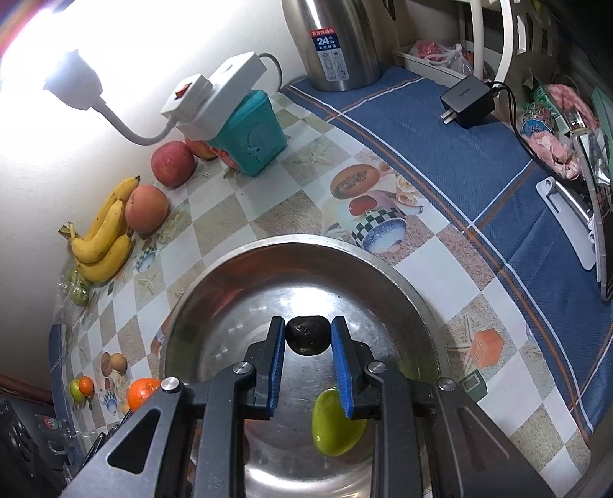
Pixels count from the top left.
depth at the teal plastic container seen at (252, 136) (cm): 22.9
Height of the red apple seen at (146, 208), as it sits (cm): 5.7
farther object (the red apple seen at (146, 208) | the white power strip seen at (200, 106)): red apple
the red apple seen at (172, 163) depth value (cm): 29.0
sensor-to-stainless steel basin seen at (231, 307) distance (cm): 20.7
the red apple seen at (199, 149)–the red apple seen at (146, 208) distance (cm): 11.6
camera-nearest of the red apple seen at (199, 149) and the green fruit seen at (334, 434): green fruit
